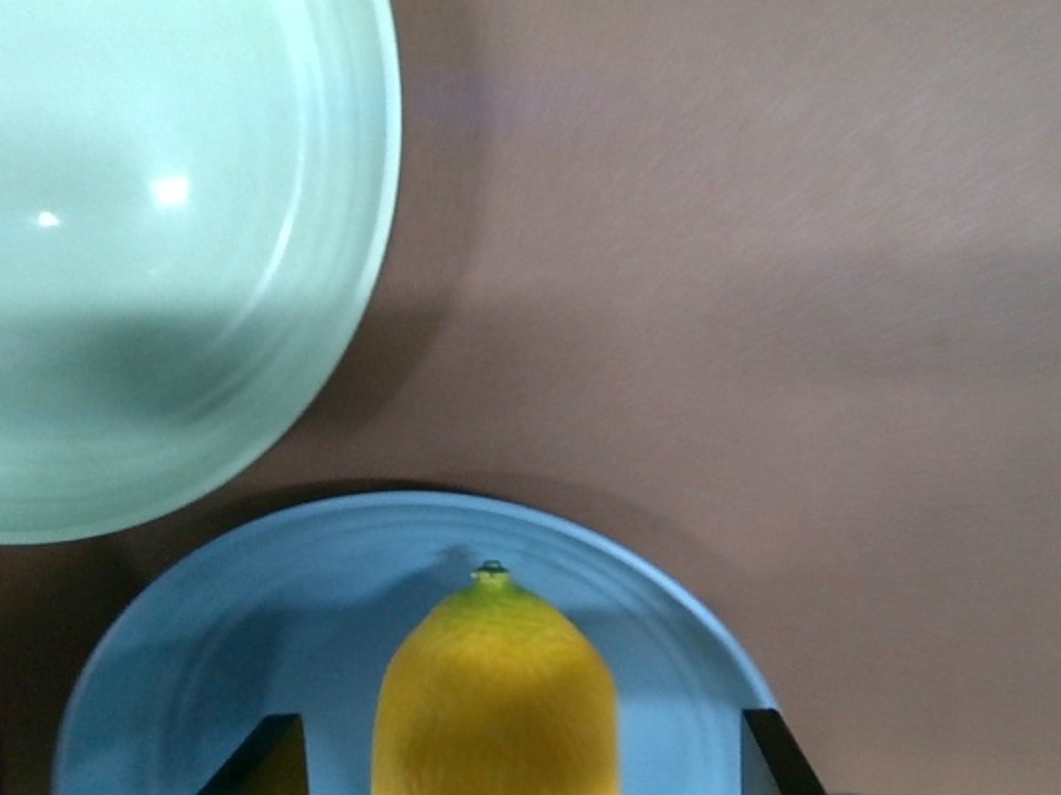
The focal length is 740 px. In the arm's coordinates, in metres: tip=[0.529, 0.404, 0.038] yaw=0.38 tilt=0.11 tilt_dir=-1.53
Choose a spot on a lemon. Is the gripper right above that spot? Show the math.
Lemon: at (496, 769)
Where the gripper would land: (525, 721)
Error right in the image ≈ -0.004 m
Error up in the image ≈ -0.003 m
Image right, in the arm's axes = (cos(yaw), sin(yaw)) = (cos(0.38), sin(0.38)) = (0.929, 0.371)
Image up, in the arm's axes = (-sin(yaw), cos(yaw)) = (-0.371, 0.929)
Move = error right × image right + error up × image up = -0.004 × (0.929, 0.371) + (-0.003) × (-0.371, 0.929) = (-0.003, -0.004) m
New position = tip + move = (0.529, 0.404) + (-0.003, -0.004) = (0.526, 0.400) m
Distance to move = √((-0.003)² + (-0.004)²) = 0.005 m
Lined up (within 0.02 m)? 0.005 < 0.02, so yes
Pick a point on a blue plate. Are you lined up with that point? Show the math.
Blue plate: at (287, 616)
Where the gripper would land: (525, 721)
Error right in the image ≈ -0.068 m
Error up in the image ≈ 0.008 m
Image right, in the arm's axes = (cos(yaw), sin(yaw)) = (cos(0.38), sin(0.38)) = (0.929, 0.371)
Image up, in the arm's axes = (-sin(yaw), cos(yaw)) = (-0.371, 0.929)
Move = error right × image right + error up × image up = -0.068 × (0.929, 0.371) + 0.008 × (-0.371, 0.929) = (-0.066, -0.018) m
New position = tip + move = (0.529, 0.404) + (-0.066, -0.018) = (0.463, 0.386) m
Distance to move = √((-0.066)² + (-0.018)²) = 0.068 m
Lined up (within 0.02 m)? 0.068 ≥ 0.02, so no
